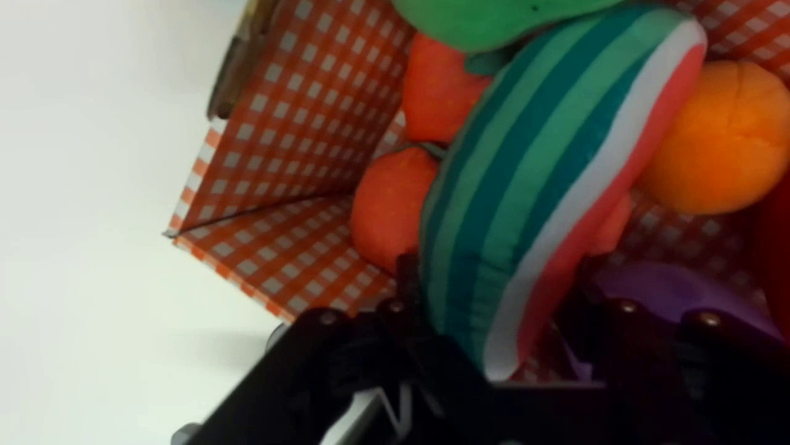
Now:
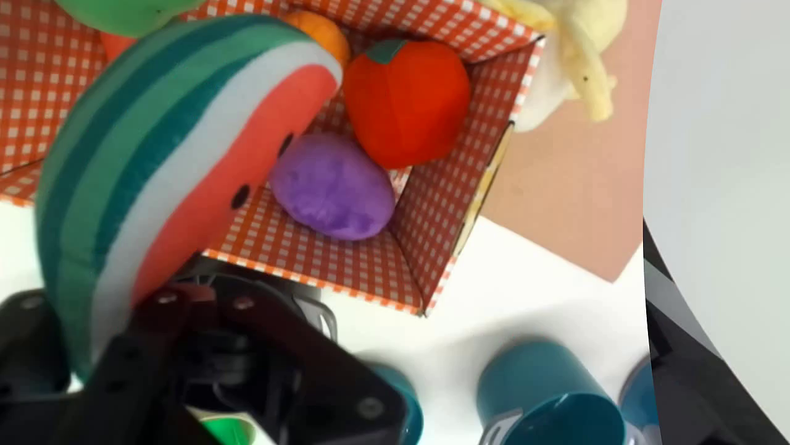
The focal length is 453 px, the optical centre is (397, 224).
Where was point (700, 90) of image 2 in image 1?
out of view
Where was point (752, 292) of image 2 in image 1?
out of view
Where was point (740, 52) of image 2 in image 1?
out of view
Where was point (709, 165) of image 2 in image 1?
out of view
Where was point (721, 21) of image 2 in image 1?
out of view
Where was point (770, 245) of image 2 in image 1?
out of view
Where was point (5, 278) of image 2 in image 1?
out of view
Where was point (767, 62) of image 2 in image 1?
out of view
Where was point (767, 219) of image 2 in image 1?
out of view
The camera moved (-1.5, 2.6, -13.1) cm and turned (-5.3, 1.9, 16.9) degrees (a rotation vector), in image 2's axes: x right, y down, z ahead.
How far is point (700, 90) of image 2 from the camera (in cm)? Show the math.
In image 1: out of view, so can't triangulate
Depth ≈ 32.3 cm
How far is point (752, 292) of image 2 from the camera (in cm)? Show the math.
In image 1: out of view, so can't triangulate
Depth ≈ 37.4 cm
